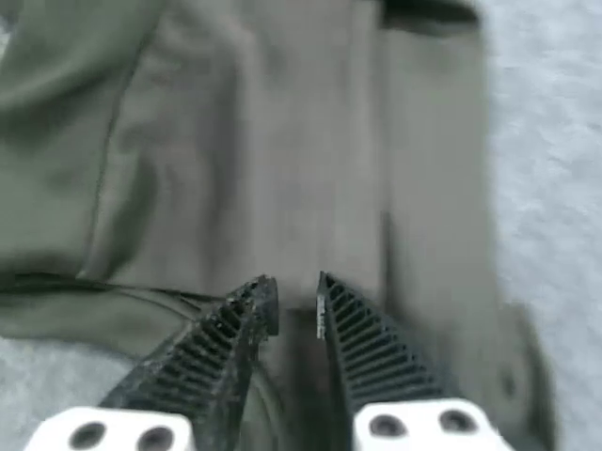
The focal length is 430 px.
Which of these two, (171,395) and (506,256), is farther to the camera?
(506,256)

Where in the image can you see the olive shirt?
[263, 141]

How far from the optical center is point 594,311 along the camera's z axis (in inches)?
6.82

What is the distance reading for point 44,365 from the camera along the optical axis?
6.08 inches

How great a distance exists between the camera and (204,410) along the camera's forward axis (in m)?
0.080

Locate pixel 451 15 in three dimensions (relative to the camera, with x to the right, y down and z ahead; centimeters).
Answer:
(5.9, -7.7, 16.2)

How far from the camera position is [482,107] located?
0.525 ft

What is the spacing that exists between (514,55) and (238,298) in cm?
14.0

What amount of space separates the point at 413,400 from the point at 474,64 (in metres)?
0.133

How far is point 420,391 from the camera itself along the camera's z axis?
0.084 metres

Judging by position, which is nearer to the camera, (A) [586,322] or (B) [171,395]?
(B) [171,395]

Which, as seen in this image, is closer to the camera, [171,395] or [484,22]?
[171,395]

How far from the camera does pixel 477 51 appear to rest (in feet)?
0.539

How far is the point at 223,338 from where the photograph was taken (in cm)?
10.1

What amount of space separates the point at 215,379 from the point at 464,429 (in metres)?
0.048

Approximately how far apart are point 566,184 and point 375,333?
0.119 meters

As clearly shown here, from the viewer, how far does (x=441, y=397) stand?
0.269ft

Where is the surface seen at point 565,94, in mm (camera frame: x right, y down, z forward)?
(106, -49, 167)
